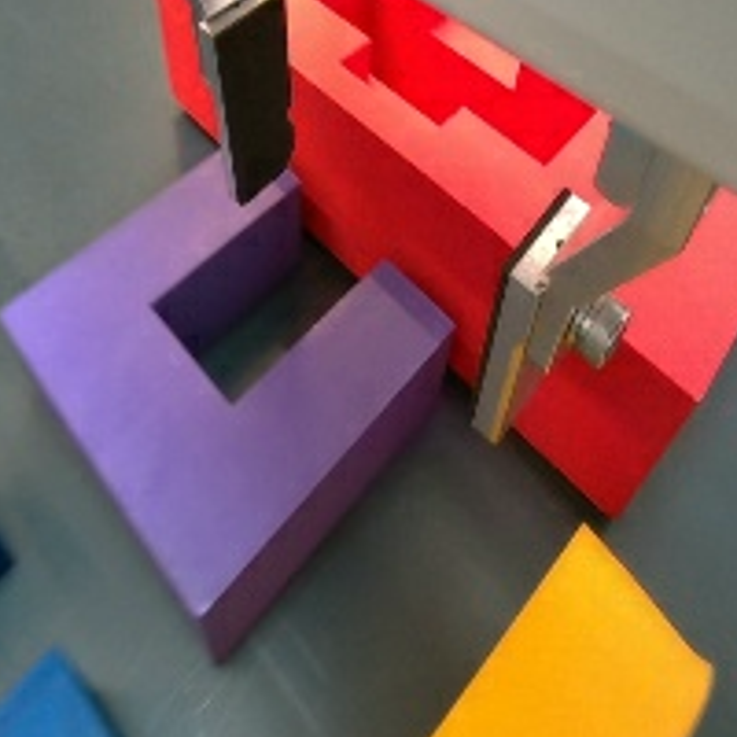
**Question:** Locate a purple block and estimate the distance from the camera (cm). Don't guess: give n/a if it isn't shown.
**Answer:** (226, 407), 15.9 centimetres

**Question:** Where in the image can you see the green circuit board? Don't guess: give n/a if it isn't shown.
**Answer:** n/a

